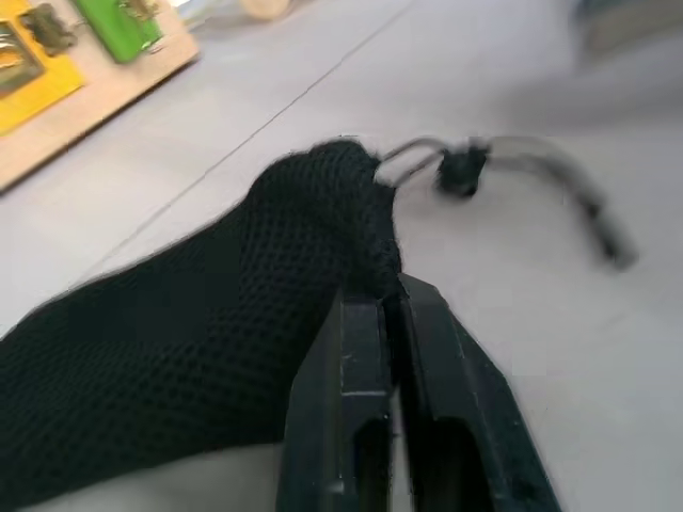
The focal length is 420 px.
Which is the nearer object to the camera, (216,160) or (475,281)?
(475,281)

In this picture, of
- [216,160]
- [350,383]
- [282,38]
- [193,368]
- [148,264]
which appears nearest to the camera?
[350,383]

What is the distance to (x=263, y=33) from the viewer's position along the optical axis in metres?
0.372

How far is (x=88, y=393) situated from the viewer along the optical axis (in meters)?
0.123

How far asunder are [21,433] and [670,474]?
0.555 feet

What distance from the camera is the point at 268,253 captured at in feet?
0.376

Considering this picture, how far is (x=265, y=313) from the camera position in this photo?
107 mm

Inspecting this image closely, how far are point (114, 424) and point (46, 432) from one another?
2.6 cm

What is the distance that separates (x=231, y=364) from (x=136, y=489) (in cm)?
5.2

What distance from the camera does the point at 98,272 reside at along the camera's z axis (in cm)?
19.7

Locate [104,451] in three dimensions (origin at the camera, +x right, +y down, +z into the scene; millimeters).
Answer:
(-65, 53, 115)

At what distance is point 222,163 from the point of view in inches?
9.31

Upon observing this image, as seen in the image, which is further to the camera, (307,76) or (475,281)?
(307,76)

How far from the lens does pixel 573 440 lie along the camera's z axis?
0.308ft

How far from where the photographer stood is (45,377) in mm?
140

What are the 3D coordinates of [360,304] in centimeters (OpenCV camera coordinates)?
(0.3, 0.8, 7.6)

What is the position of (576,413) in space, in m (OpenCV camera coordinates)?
(0.055, 0.036, 0.097)

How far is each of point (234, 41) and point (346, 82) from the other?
17.7cm

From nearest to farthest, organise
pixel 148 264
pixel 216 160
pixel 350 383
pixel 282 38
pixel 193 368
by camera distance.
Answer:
pixel 350 383, pixel 193 368, pixel 148 264, pixel 216 160, pixel 282 38

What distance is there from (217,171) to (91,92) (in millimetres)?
159

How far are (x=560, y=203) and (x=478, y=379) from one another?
0.104 meters

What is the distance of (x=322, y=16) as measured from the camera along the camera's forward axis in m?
0.360

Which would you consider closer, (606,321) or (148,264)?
(606,321)
